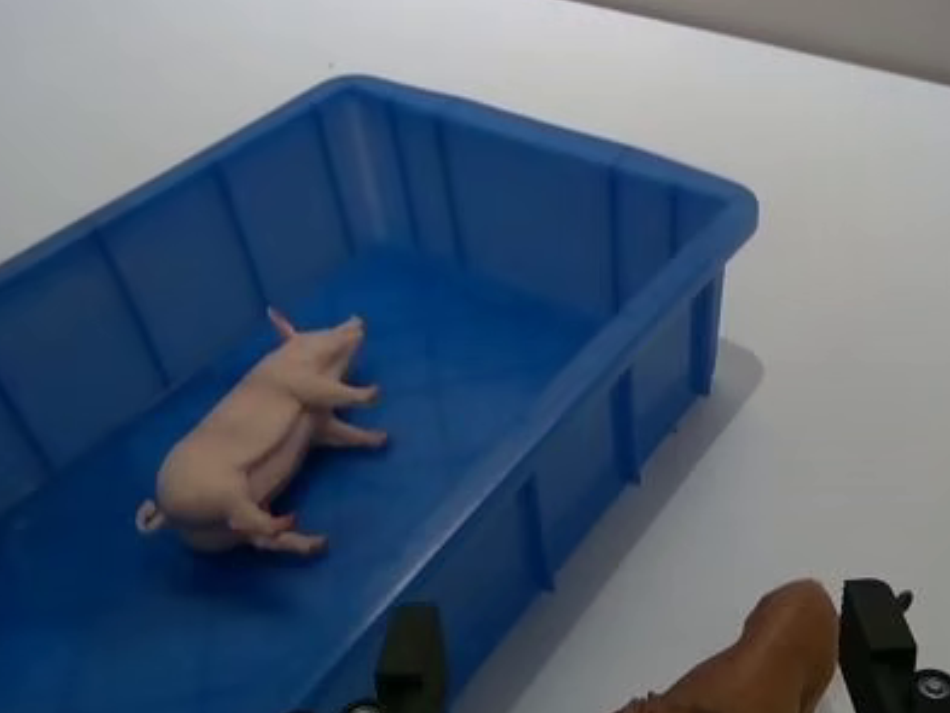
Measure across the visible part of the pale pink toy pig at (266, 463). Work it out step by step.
Actual span ≈ 8.9 cm
Edge pixels: (215, 550), (353, 317)
Apparent span = √((353 − 215)² + (550 − 317)²) = 271 px
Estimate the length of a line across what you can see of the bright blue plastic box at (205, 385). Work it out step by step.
Actual span ≈ 18.3 cm
Edge pixels: (33, 246), (508, 631)
Apparent span = √((508 − 33)² + (631 − 246)²) = 611 px
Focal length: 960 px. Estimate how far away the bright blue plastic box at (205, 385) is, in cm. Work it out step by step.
Depth = focal length × actual span / apparent span = 960 × 18.3 / 611 = 28.8 cm
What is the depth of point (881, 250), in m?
0.397
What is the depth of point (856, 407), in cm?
33.0
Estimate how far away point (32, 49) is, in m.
0.561
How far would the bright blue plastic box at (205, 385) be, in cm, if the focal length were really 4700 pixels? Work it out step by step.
Depth = focal length × actual span / apparent span = 4700 × 18.3 / 611 = 140.8 cm
